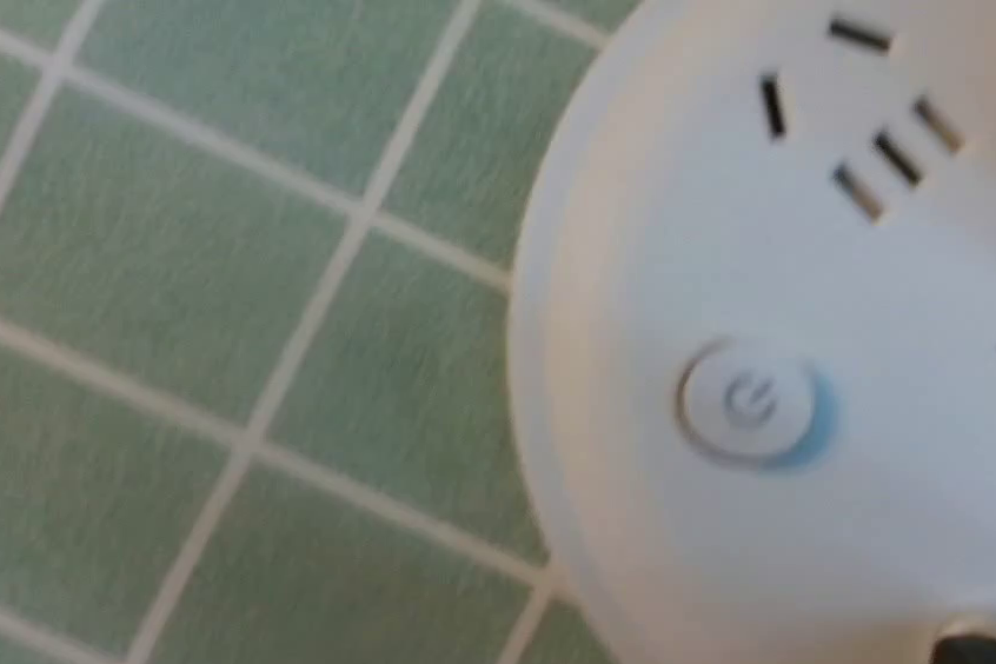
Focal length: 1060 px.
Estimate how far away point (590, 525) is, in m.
0.128
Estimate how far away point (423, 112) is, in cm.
15.3
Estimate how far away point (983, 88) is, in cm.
12.5
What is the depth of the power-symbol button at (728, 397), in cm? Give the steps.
Actual size ≈ 1.6 cm
Edges: (680, 383), (812, 423)
Size in the image = sqrt((812 - 680)^2 + (423 - 383)^2) = 138 px
Distance = focal length * actual size / size in the image = 1060 * 1.6 / 138 = 12.3 cm
